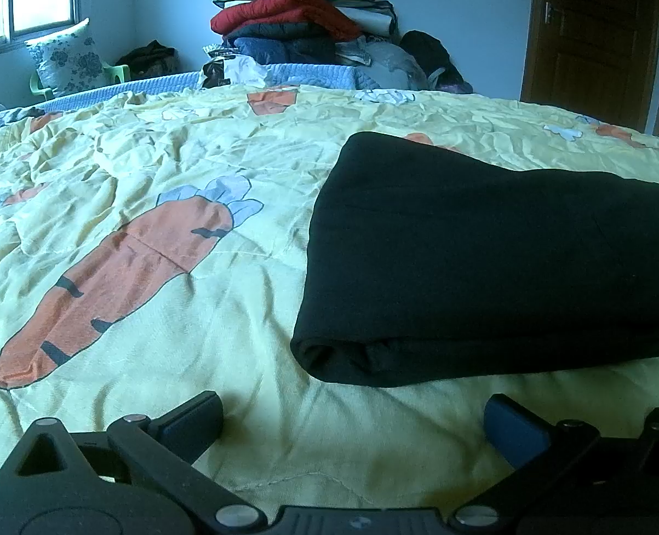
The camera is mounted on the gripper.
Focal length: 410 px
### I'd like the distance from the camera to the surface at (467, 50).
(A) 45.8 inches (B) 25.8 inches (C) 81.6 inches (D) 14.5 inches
(C)

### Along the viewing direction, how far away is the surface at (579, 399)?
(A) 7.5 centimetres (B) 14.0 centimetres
(B)

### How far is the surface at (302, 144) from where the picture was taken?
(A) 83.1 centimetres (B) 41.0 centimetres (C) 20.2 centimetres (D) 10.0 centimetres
(B)

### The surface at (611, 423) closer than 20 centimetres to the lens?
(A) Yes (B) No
(A)

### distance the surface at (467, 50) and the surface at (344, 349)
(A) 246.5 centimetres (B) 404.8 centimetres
(A)

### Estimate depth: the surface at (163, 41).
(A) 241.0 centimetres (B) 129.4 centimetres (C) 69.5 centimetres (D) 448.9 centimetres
(A)

